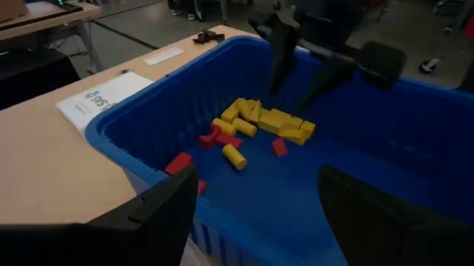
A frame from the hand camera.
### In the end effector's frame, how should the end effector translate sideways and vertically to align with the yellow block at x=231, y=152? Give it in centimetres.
2.8 centimetres left / 17.1 centimetres down

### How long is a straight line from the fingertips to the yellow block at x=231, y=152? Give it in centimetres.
about 44.5 centimetres

